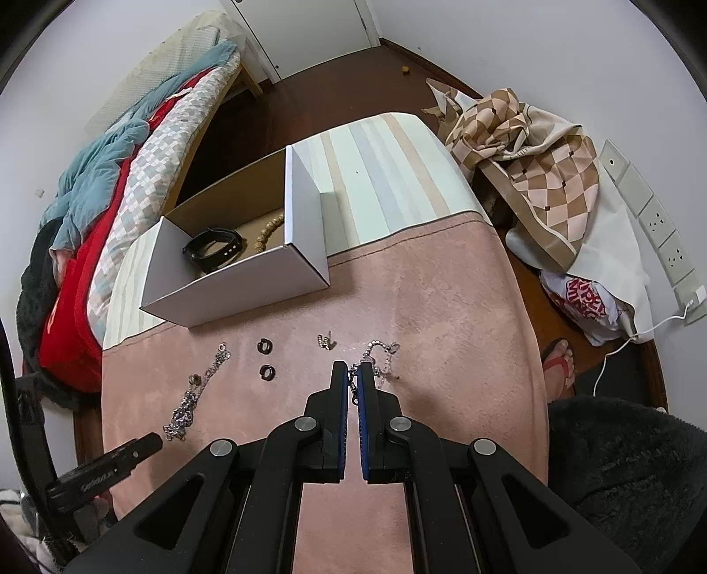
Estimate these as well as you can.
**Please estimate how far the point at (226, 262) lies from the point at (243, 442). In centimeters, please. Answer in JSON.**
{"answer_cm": 18.8}

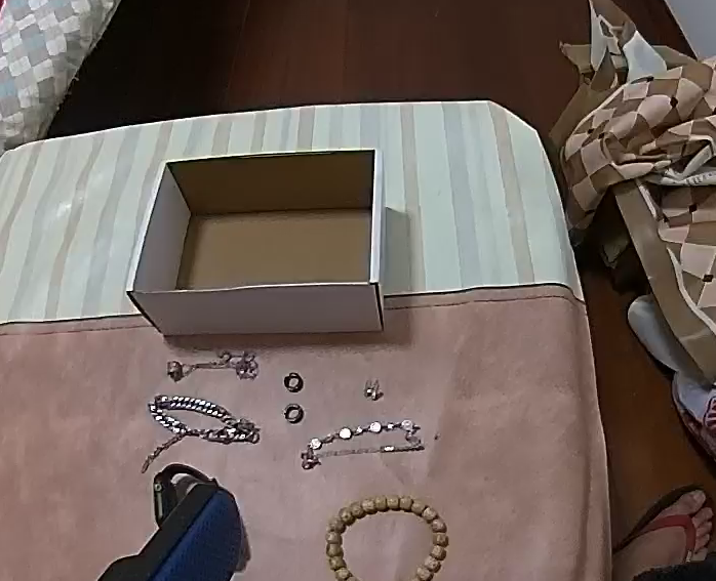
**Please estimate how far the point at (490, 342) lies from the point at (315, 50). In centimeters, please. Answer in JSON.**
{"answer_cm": 105.3}

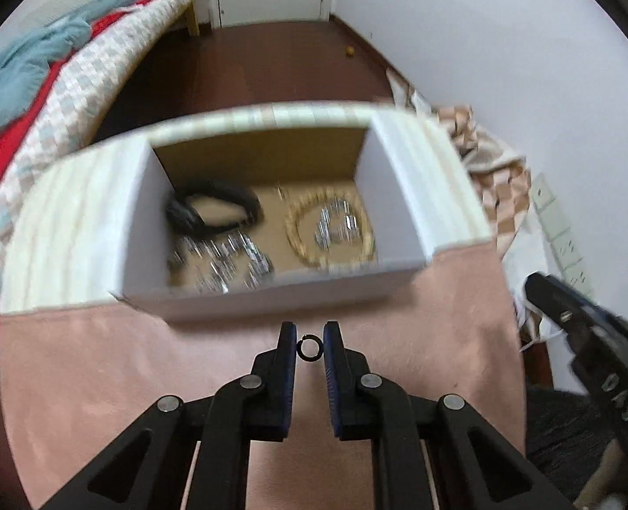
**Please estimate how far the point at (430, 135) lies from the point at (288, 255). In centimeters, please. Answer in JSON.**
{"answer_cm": 23.0}

